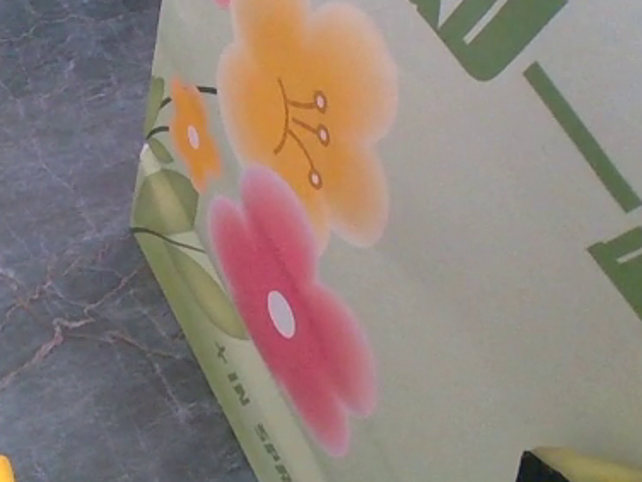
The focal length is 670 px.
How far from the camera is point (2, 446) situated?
20.9 centimetres

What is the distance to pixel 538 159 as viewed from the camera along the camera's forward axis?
0.287ft

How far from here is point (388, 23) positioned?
0.103 m

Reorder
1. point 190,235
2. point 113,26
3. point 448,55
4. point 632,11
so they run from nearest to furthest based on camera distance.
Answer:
point 632,11
point 448,55
point 190,235
point 113,26

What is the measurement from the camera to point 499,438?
0.361 feet

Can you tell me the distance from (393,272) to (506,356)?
0.026 meters

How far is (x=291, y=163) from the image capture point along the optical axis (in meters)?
0.141

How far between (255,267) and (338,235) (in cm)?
4.5

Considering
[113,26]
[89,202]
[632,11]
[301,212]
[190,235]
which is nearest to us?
[632,11]

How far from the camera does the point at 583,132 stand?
81 mm

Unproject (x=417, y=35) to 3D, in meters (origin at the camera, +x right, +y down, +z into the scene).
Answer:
(0.014, -0.030, 0.098)

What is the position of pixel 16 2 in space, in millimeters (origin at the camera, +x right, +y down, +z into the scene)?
(-137, -108, 289)

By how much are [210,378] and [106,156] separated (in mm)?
102

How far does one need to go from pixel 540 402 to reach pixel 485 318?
0.014 m

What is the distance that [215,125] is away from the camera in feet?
0.548

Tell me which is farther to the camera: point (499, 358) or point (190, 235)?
point (190, 235)

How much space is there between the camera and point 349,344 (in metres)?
0.143

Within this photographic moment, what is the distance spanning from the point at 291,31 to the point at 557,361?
0.074m

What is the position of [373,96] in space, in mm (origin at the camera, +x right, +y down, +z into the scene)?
(8, -24, 111)

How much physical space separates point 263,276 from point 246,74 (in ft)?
0.168

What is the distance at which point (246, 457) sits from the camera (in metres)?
0.235

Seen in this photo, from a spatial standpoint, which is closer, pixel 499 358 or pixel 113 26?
pixel 499 358

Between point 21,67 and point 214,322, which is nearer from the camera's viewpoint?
point 214,322
